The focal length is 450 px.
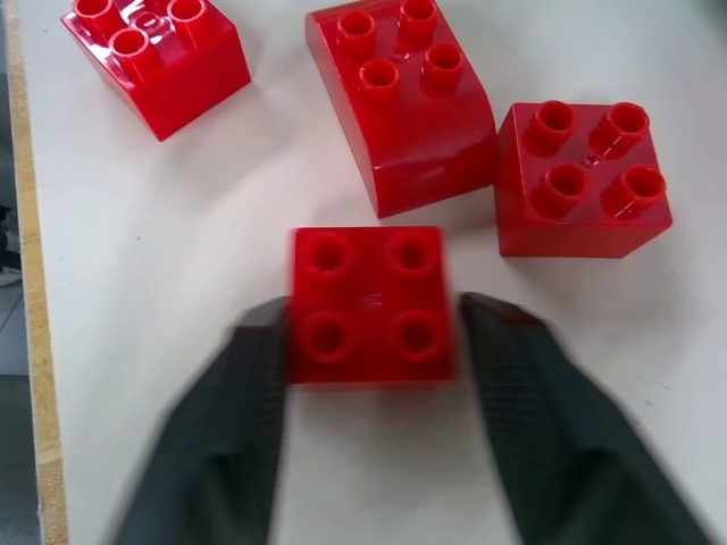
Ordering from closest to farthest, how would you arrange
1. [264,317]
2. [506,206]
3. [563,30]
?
[264,317] < [506,206] < [563,30]

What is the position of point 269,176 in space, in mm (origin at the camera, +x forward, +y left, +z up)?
(122, 24, 26)

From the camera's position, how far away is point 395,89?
0.102m

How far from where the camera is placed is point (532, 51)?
0.438 ft

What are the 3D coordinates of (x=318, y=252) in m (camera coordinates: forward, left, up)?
(0.091, 0.008, 0.004)

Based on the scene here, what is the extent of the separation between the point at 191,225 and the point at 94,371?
42 mm

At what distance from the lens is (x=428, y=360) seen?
0.274 feet

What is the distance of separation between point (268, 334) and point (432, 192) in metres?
0.058

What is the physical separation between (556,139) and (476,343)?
49 mm

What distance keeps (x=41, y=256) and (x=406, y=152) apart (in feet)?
0.310

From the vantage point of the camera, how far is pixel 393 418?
0.099 meters

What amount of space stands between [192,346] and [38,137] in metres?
0.078

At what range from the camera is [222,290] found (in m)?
0.111

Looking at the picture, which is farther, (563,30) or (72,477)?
(563,30)

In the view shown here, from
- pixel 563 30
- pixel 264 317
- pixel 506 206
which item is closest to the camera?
pixel 264 317

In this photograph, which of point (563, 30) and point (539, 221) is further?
point (563, 30)

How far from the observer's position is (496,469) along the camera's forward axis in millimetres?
79

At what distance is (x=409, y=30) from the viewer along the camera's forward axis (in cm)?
10.8

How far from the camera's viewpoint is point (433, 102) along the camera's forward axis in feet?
0.345

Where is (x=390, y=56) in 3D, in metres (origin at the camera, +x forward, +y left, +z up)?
(0.110, -0.008, 0.053)

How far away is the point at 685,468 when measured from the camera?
9.6 cm

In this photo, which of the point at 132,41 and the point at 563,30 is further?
the point at 563,30
